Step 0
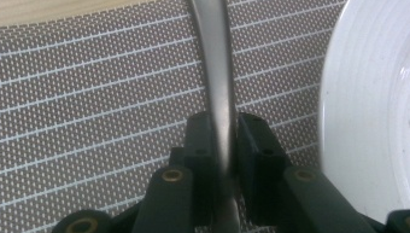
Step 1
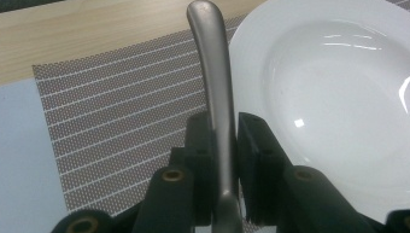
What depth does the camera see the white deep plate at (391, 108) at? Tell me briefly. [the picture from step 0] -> The depth is 0.094 m.
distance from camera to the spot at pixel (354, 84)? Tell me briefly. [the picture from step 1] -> 0.227 m from the camera.
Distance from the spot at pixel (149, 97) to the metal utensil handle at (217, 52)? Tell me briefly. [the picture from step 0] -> That's roughly 0.035 m.
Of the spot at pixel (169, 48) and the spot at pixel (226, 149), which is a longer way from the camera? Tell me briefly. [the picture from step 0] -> The spot at pixel (169, 48) is further away.
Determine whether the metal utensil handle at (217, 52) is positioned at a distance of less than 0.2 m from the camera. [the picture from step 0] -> Yes
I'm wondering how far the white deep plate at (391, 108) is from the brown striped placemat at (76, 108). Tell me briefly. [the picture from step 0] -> Estimated: 0.122 m.
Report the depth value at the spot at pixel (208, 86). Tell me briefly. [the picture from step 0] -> It's roughly 0.102 m from the lens.
